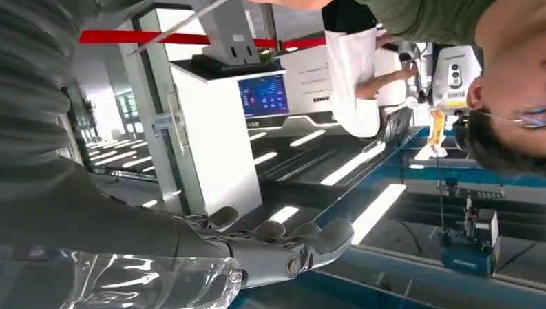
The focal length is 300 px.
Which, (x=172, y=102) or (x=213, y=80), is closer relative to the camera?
(x=213, y=80)

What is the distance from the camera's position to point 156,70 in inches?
137.89

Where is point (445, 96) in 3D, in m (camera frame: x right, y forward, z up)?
(0.974, 1.673, 0.326)

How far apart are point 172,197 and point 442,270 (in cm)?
343.7

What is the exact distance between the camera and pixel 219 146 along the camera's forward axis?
3793 millimetres

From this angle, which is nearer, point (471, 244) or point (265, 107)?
point (471, 244)

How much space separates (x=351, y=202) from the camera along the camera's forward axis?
3757 mm

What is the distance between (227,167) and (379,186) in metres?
2.304

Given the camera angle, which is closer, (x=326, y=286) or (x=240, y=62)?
(x=240, y=62)

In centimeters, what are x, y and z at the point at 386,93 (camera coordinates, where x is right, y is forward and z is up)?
(281.1, 737.1, 151.8)

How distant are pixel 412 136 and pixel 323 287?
4.848m

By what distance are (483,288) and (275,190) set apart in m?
3.275

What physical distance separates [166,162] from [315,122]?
571.2cm

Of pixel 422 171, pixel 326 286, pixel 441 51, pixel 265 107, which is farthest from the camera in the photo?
pixel 265 107

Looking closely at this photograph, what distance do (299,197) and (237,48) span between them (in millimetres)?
3479

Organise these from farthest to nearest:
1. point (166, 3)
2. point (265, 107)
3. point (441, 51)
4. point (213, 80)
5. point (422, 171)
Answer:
point (265, 107) > point (422, 171) > point (166, 3) > point (441, 51) > point (213, 80)

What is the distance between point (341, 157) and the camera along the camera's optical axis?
23.838ft

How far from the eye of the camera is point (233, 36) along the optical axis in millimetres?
1365

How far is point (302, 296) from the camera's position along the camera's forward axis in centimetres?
234.2

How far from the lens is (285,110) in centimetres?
944.3

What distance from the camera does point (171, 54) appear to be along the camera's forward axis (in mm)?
3254

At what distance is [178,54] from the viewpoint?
3.313 m

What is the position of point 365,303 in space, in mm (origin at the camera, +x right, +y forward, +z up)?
(650, 2082, -1053)
